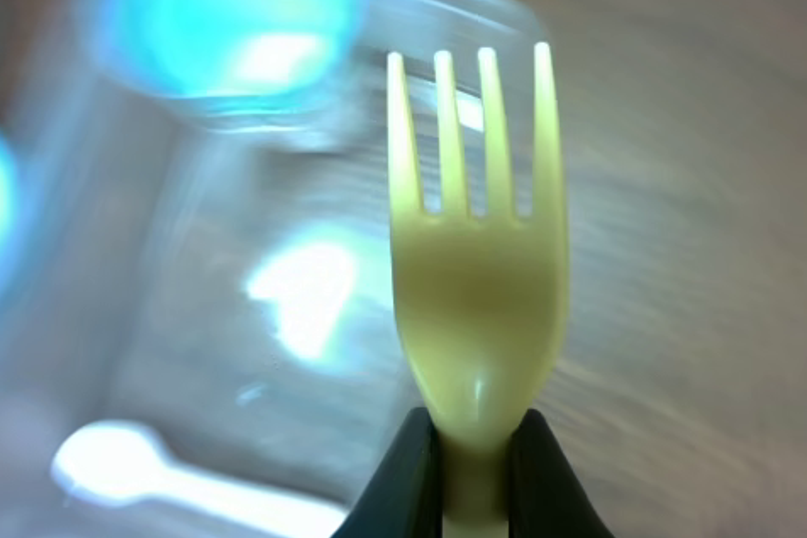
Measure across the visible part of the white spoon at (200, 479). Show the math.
Real size ≈ 16.5 cm
Edge pixels: (59, 453), (340, 506)
Size in the image = √((340 - 59)² + (506 - 453)²) = 286 px
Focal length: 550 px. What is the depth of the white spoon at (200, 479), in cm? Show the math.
Depth = focal length × real size / size in the image = 550 × 16.5 / 286 = 31.7 cm
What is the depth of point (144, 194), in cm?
32.6
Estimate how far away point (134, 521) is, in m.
0.31
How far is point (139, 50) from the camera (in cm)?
19.9
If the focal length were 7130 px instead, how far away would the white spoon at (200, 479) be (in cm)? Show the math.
Depth = focal length × real size / size in the image = 7130 × 16.5 / 286 = 411.3 cm
